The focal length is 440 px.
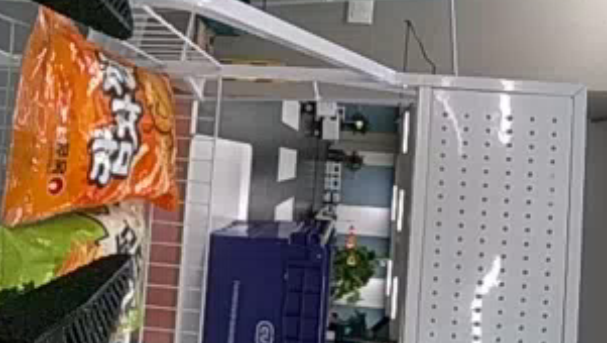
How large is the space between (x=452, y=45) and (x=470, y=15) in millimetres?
209

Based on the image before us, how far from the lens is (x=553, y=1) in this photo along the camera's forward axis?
2051mm

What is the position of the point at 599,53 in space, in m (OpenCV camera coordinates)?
(1.406, -0.560, 2.019)

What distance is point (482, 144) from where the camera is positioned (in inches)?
20.06

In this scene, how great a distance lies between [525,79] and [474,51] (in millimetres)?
272

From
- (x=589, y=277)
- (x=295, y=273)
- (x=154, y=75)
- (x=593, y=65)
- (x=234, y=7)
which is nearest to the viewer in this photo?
(x=234, y=7)

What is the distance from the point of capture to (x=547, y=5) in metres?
2.055

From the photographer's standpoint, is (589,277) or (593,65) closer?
(593,65)

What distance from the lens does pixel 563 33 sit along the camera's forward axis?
2.043 meters

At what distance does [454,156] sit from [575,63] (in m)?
1.950

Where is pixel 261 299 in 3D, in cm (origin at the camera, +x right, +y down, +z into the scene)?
(-11.1, 33.5, 117.0)

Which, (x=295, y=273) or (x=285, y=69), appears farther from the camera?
(x=295, y=273)

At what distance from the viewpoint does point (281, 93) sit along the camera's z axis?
232.8cm

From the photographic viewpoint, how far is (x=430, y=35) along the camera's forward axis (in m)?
2.076

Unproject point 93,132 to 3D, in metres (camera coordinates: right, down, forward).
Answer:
(-0.177, -0.033, 0.366)

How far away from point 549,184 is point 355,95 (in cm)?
157.1

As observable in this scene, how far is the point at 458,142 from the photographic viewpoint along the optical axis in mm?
512

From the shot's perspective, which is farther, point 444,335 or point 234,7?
point 444,335

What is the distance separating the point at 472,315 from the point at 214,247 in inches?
31.82

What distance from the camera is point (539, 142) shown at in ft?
1.655

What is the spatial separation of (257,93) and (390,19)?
31.05 inches

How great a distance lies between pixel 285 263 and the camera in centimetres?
115.6

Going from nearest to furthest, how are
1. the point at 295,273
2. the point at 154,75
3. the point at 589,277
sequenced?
the point at 154,75 < the point at 295,273 < the point at 589,277
